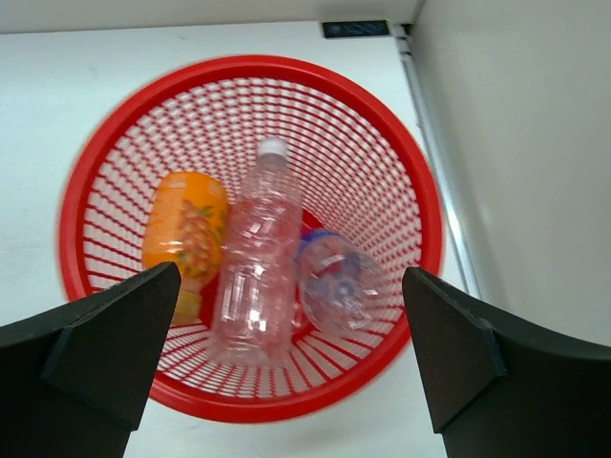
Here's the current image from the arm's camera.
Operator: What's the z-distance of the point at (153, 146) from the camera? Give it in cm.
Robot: About 29.6 centimetres
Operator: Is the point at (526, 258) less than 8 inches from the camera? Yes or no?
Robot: No
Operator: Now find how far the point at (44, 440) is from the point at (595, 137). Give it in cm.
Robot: About 45.2 centimetres
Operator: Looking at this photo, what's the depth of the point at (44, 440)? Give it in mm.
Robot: About 78 millimetres
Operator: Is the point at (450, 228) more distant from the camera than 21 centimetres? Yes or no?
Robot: Yes
